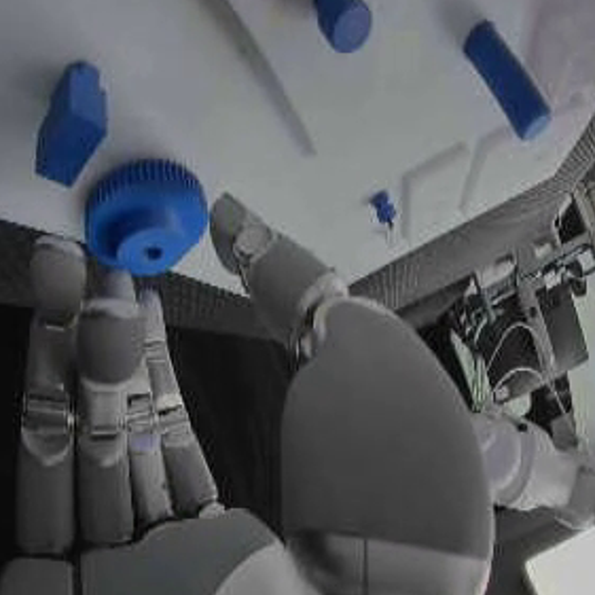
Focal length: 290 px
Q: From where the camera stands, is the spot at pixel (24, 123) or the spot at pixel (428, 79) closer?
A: the spot at pixel (24, 123)
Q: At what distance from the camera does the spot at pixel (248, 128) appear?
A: 11.5 cm
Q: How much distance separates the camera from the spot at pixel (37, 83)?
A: 5.5 cm
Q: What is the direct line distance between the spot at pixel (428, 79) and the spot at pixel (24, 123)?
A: 16.1 cm
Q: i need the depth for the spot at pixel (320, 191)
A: 17.7 cm
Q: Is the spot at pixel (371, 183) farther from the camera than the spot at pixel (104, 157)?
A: yes
